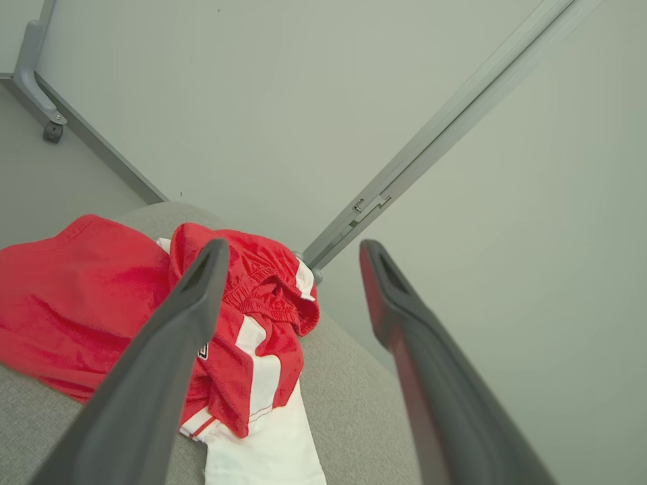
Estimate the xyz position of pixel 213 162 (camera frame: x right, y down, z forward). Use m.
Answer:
(-0.253, -0.186, 0.733)

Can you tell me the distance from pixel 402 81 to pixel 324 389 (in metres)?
0.514

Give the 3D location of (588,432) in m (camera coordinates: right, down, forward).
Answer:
(0.573, 0.413, 0.760)

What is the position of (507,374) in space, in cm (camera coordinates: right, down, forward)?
(39.7, 28.7, 76.1)

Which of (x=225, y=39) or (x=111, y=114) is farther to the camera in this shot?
(x=111, y=114)

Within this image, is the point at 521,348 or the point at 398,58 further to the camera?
the point at 521,348

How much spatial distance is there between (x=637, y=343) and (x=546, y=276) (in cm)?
21.4

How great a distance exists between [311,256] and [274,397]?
49.5 cm

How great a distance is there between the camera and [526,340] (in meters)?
0.720

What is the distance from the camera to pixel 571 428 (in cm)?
76.7

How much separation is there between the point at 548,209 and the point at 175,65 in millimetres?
785

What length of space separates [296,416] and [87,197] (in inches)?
29.06

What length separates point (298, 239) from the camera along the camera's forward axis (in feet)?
2.493

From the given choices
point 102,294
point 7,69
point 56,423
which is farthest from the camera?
point 7,69

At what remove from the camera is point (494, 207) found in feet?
2.096

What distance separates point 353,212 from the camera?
0.710 m

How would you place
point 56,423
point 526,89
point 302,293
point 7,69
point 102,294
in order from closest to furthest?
1. point 56,423
2. point 102,294
3. point 302,293
4. point 526,89
5. point 7,69

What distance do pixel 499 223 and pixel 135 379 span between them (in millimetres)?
693

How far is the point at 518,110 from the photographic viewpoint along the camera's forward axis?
1.869ft

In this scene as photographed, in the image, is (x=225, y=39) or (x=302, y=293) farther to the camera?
(x=225, y=39)

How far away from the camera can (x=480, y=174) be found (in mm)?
623

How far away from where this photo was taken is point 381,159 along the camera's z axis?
2.122ft

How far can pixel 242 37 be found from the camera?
610 mm
